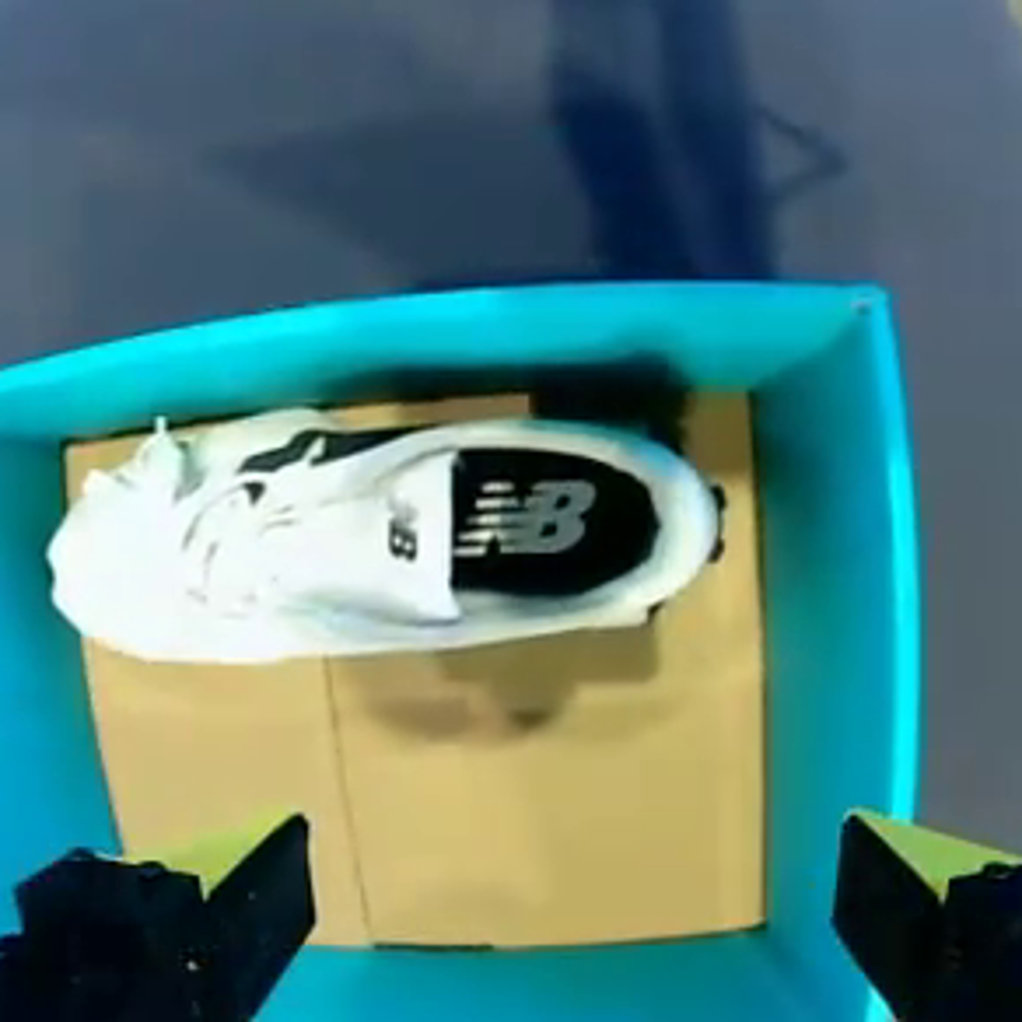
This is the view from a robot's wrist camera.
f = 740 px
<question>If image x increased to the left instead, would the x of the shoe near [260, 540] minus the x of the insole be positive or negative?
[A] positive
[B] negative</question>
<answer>[A] positive</answer>
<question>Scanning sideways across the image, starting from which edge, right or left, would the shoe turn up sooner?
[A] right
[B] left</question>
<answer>[B] left</answer>
